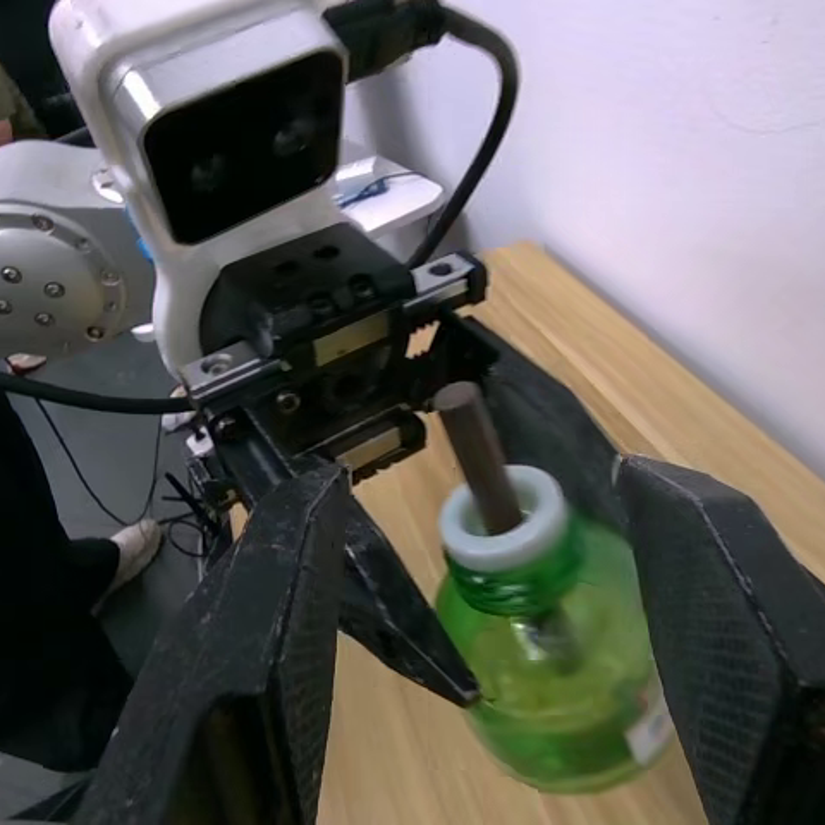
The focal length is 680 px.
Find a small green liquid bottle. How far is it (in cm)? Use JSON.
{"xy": [537, 602], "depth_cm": 11.2}
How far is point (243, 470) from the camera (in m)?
0.14
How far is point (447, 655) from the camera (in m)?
0.11
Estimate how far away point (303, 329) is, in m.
0.14
